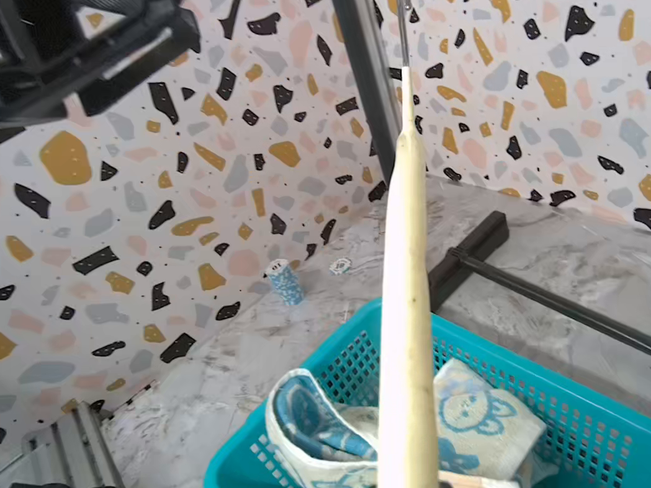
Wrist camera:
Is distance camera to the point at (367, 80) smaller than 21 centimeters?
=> nope
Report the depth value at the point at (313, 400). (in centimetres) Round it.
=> 39 centimeters
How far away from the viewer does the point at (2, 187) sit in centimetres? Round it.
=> 63 centimeters
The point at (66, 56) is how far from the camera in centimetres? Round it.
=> 20 centimeters
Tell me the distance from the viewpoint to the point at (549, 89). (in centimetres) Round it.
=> 60 centimeters
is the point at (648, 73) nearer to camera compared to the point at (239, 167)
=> yep
